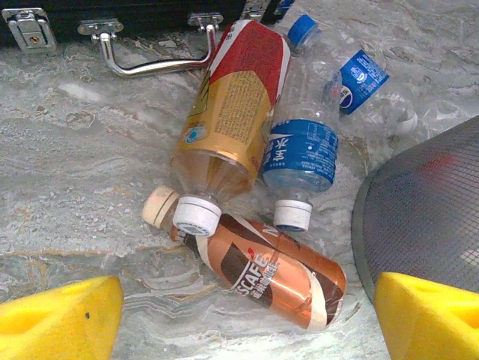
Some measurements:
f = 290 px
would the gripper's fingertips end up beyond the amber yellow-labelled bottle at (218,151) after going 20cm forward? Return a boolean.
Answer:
True
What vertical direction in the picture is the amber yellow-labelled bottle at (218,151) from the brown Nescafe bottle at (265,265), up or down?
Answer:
Up
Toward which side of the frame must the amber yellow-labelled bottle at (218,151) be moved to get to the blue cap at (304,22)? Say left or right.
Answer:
Right
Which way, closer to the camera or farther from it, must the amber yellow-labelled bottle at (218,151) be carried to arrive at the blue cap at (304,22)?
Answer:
Farther
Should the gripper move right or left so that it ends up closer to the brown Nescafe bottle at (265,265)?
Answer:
Right
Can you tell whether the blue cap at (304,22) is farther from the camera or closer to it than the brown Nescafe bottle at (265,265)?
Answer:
Farther
